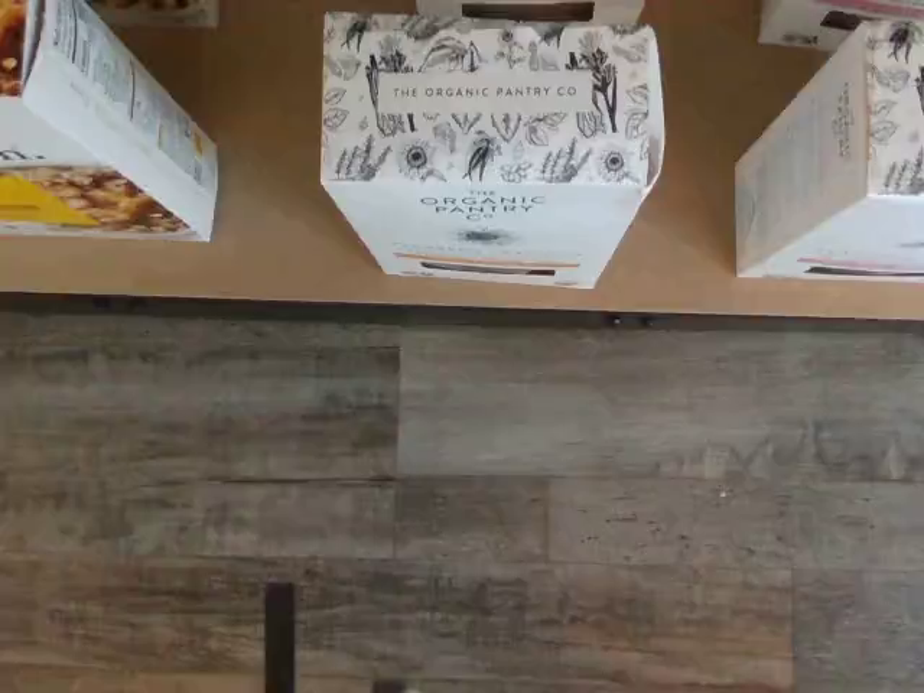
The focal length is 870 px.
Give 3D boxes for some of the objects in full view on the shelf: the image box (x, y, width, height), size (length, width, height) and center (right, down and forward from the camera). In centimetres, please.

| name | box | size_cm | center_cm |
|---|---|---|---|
| white patterned box | [322, 13, 342, 276] | [12.3, 6.6, 19.3] | [1.4, -7.5, 40.4] |

